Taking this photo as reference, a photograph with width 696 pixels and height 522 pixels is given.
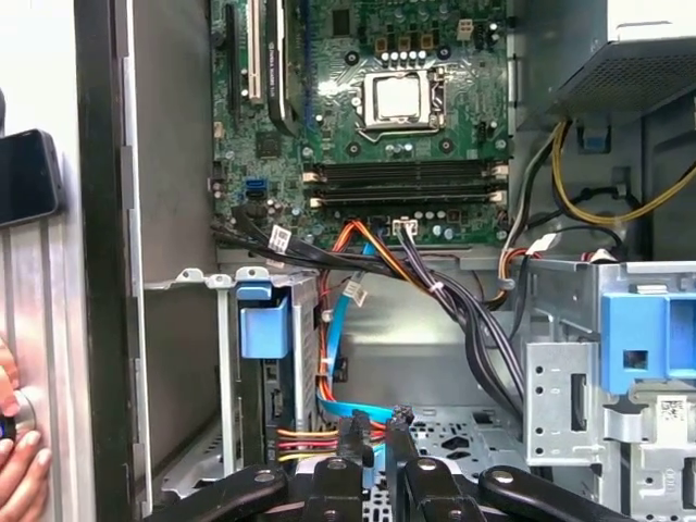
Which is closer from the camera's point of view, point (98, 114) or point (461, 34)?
point (98, 114)

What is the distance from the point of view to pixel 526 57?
0.331m

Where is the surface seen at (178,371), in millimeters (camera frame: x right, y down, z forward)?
(-119, 74, 301)

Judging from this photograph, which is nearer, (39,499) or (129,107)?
(129,107)

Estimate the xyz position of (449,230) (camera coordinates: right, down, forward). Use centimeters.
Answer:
(8.1, -2.9, 34.4)

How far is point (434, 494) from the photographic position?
9.7 cm

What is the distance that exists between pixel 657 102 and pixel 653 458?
231 mm

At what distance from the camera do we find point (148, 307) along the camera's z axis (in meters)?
0.268

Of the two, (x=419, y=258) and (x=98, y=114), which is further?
(x=419, y=258)

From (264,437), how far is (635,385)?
7.44 inches

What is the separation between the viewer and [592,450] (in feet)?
0.680

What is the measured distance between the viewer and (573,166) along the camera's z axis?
35.1cm

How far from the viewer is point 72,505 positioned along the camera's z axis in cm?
41.1

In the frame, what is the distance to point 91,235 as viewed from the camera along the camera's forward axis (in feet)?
0.698

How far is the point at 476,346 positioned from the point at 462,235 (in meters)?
0.116

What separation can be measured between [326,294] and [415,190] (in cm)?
11.1

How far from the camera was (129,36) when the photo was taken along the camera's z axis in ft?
0.702

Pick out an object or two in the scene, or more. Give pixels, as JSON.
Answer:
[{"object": "light blue data cable", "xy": [332, 359]}]
